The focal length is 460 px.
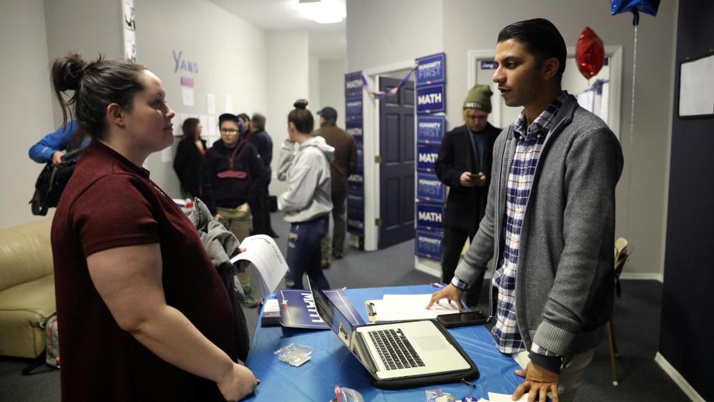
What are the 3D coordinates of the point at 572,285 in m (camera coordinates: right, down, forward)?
(0.50, 0.19, 1.06)

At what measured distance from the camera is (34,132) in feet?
12.2

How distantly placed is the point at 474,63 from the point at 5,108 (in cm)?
379

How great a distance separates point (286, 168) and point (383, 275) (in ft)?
5.01

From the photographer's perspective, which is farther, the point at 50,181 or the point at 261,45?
the point at 261,45

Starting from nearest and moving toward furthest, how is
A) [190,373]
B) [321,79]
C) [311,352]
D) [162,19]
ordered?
[190,373] < [311,352] < [162,19] < [321,79]

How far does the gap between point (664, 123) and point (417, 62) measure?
7.45ft

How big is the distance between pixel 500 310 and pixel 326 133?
12.6 ft

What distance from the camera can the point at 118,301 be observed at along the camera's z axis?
87cm

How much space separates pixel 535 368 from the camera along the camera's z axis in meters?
1.05

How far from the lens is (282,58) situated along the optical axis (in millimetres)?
8078

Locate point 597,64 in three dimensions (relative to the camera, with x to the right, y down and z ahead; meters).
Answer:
(1.90, -1.07, 3.62)

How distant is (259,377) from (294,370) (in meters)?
0.09

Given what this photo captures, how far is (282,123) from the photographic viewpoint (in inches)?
319

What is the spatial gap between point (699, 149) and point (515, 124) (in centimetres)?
159

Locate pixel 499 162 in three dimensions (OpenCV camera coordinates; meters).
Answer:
(0.44, -0.12, 1.40)

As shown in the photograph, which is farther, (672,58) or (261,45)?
(261,45)

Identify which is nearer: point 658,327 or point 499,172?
point 499,172

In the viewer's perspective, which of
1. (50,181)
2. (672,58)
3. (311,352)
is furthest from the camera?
(672,58)

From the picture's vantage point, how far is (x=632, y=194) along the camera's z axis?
13.7 ft

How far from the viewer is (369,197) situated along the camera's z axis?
536cm

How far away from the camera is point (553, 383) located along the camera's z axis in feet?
3.40

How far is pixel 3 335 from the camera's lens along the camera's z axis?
2.73 metres
